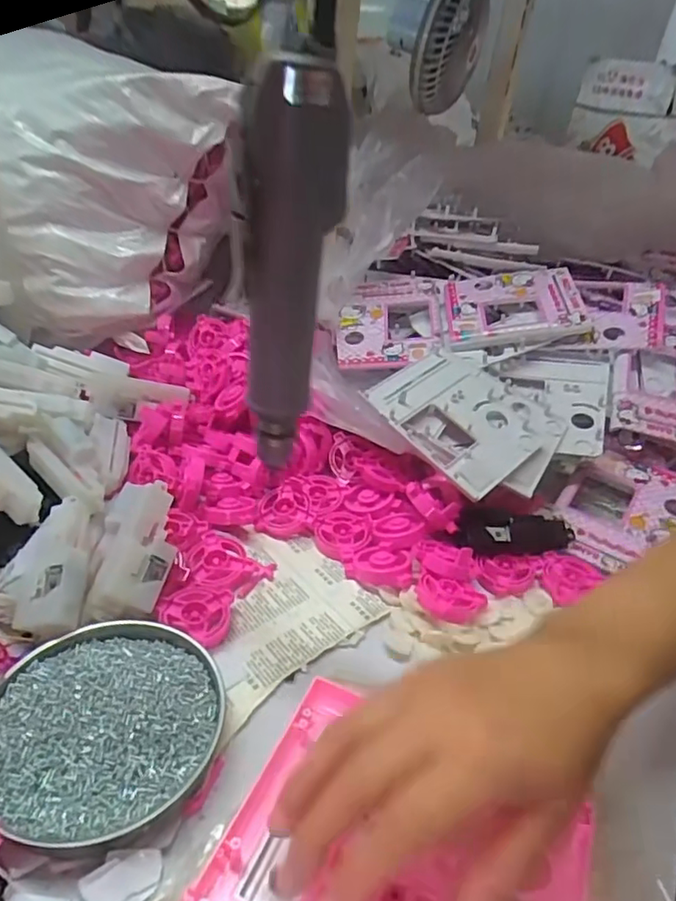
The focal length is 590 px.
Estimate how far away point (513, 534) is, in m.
0.49
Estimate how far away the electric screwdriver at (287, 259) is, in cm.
27.9
